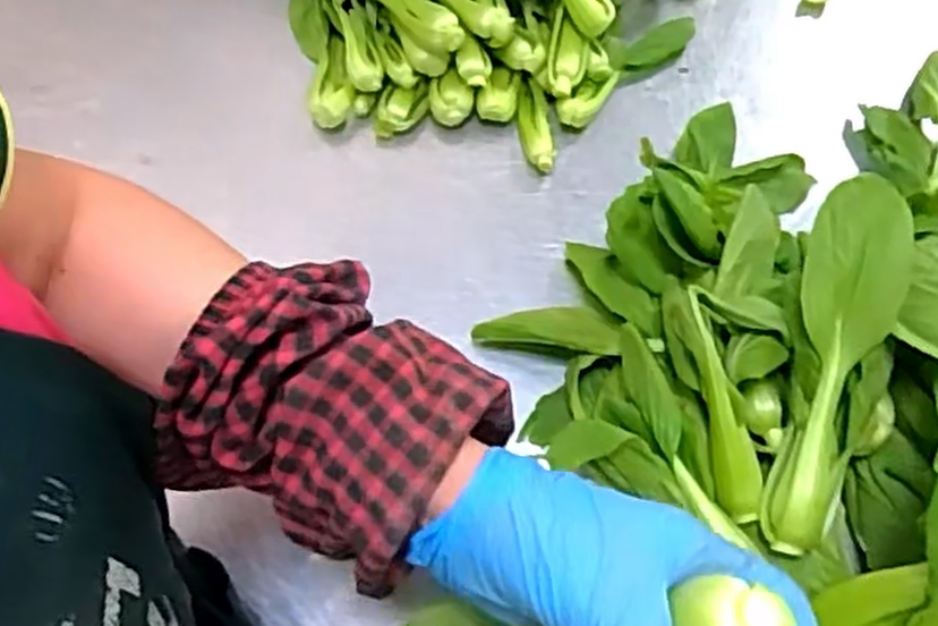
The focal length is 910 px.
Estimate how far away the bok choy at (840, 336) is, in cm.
48.1
